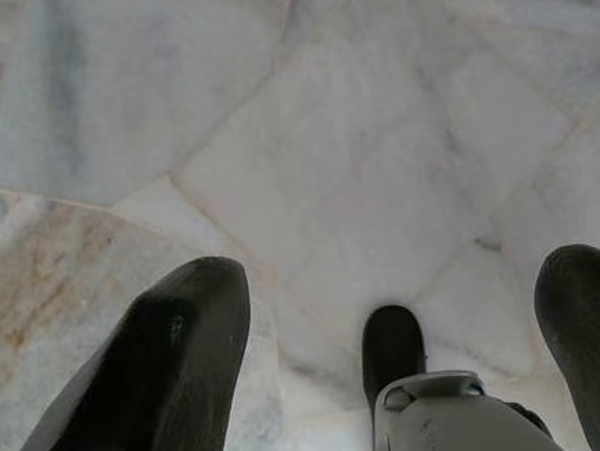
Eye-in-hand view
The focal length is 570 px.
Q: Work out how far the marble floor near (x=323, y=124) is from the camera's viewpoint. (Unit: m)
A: 0.686 m
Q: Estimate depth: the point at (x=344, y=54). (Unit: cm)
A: 69.4 cm
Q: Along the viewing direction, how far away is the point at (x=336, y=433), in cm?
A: 64.3 cm
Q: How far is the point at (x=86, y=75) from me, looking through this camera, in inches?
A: 29.0 in
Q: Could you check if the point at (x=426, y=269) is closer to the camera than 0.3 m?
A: no
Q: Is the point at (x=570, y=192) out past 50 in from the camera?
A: no
